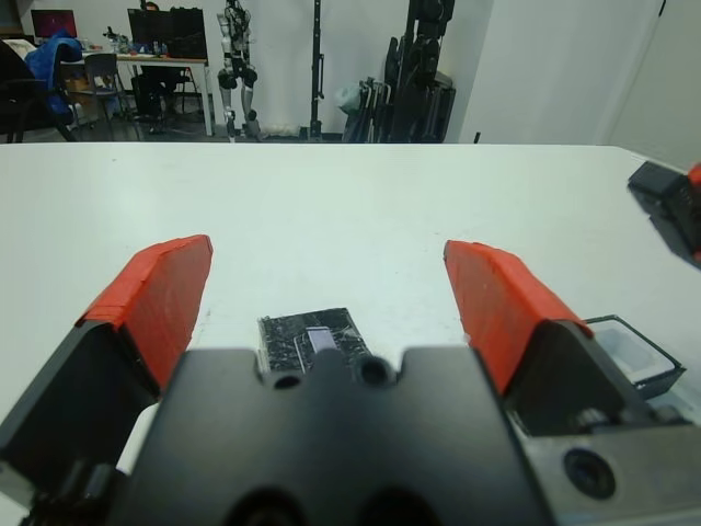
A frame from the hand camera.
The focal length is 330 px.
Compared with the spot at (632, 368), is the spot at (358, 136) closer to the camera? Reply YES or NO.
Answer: NO
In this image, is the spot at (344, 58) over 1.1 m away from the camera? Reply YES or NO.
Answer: YES
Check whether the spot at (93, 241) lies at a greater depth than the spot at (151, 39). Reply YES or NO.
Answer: NO
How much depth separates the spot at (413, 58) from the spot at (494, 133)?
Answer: About 0.39 m.
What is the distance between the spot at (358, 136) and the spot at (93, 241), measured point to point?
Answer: 2.38 m or so.
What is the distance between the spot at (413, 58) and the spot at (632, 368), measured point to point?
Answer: About 1.89 m apart.
